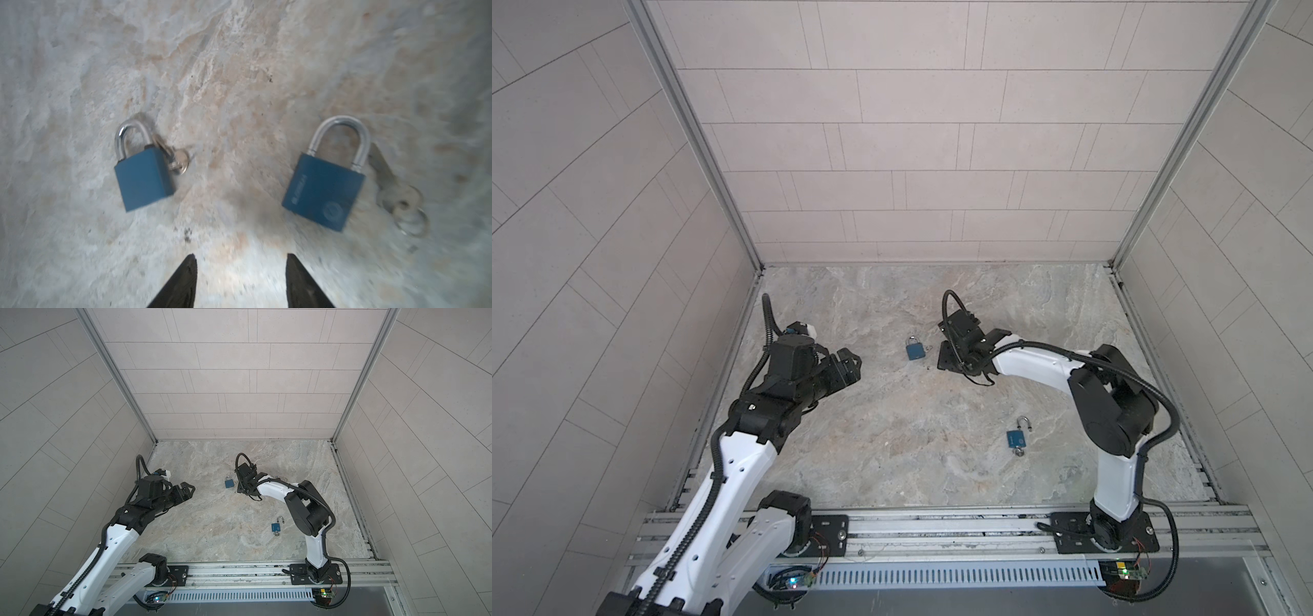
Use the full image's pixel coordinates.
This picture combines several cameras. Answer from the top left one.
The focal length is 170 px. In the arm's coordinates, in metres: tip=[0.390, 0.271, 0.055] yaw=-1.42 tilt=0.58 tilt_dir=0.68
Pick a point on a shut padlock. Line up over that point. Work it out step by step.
Shut padlock: pixel (144, 178)
Going straight down, the gripper lands at: (250, 239)
Offset right in the picture ≈ -0.082 m
Offset up in the picture ≈ 0.043 m
Picture right, in the arm's axes = (cos(yaw), sin(yaw)) = (cos(-1.42), sin(-1.42)) = (0.150, -0.989)
Picture up, in the arm's axes = (-sin(yaw), cos(yaw)) = (0.989, 0.150)
Move = offset right × picture right + offset up × picture up = -0.082 × (0.150, -0.989) + 0.043 × (0.989, 0.150) = (0.030, 0.088) m
Target = tip + move = (0.390, 0.271) + (0.030, 0.088) = (0.420, 0.359) m
Length of the move = √(0.030² + 0.088²) = 0.093 m
Already lined up (within 0.02 m)? 0.093 ≥ 0.02, so no
